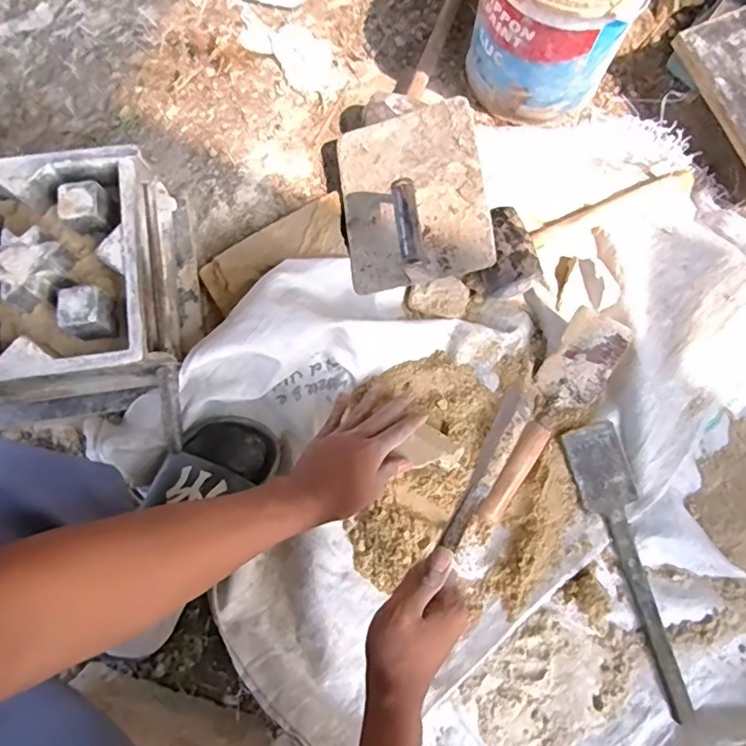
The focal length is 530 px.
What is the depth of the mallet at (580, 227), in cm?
64.5
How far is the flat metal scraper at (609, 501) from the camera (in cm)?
59.3
